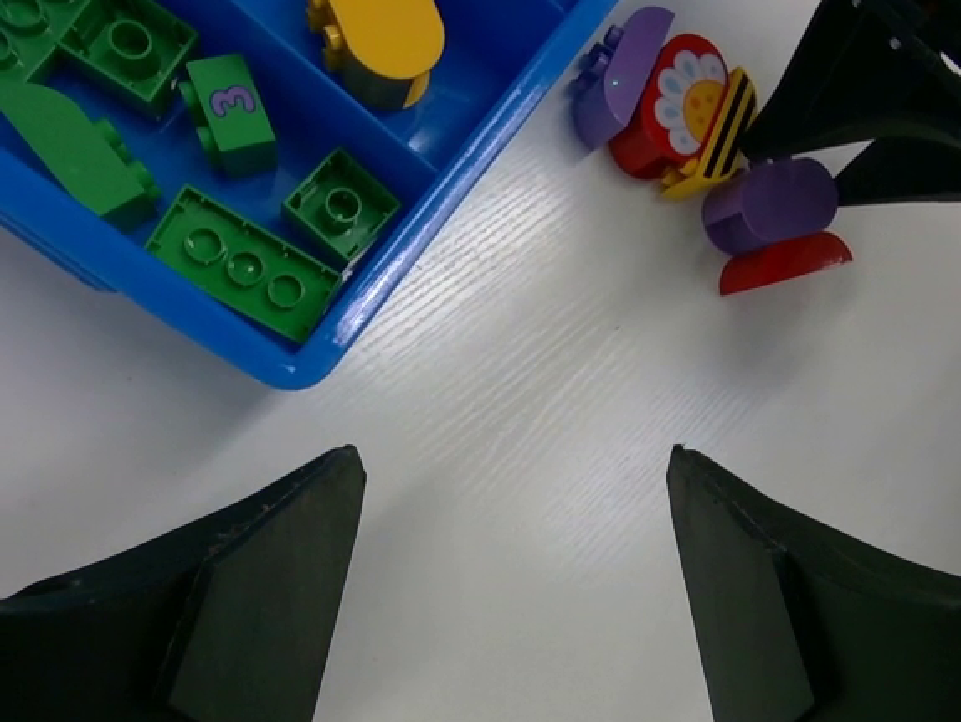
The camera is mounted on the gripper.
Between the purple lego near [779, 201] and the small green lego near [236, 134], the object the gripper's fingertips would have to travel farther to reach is the purple lego.
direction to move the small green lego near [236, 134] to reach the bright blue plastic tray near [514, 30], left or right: right
